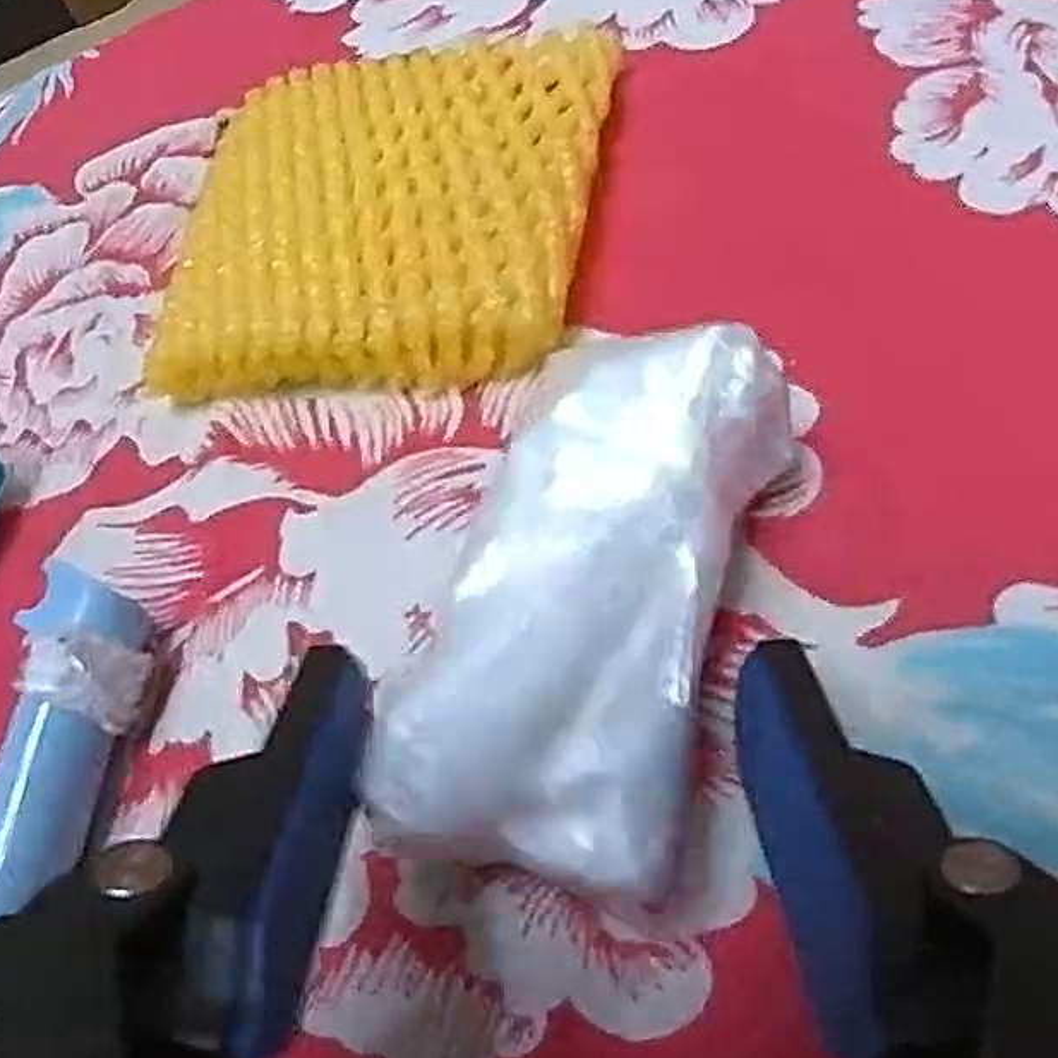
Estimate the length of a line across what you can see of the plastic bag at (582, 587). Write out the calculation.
Physical span ≈ 6.6 cm
Endpoints: (503, 860), (655, 336)
Apparent span = √((655 - 503)² + (860 - 336)²) = 546 px
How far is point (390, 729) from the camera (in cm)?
11.0
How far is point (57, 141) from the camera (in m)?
0.271
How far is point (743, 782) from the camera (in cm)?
11.1
